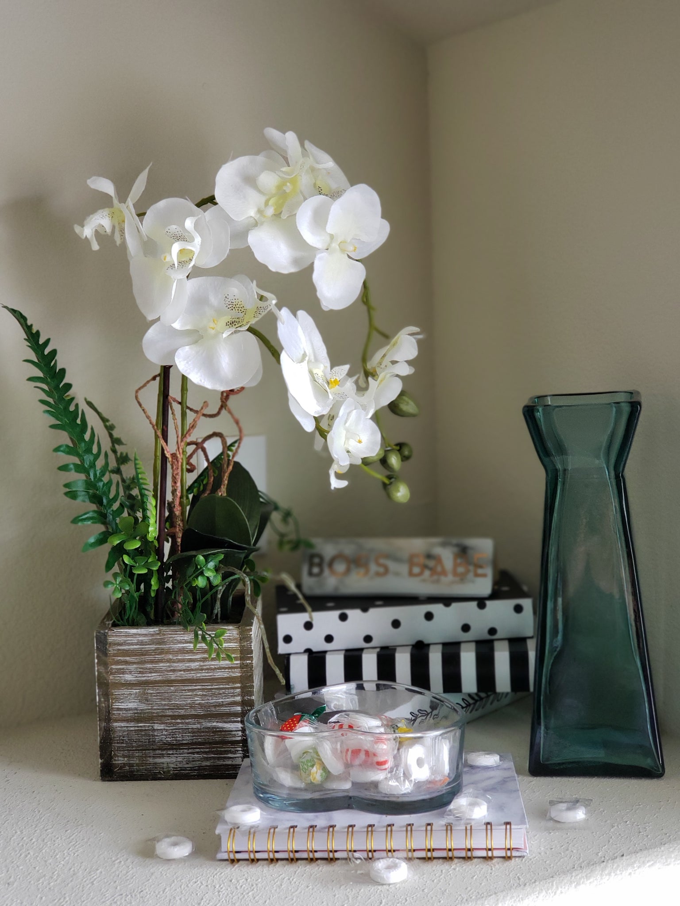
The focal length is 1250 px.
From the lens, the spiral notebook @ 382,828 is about 76.9 centimetres away.
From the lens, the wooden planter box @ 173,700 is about 86.7 centimetres away.
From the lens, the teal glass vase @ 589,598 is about 89.3 centimetres away.
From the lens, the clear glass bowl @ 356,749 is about 79.1 centimetres away.
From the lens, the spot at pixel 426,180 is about 117.1 centimetres away.
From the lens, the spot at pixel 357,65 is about 111.3 centimetres away.
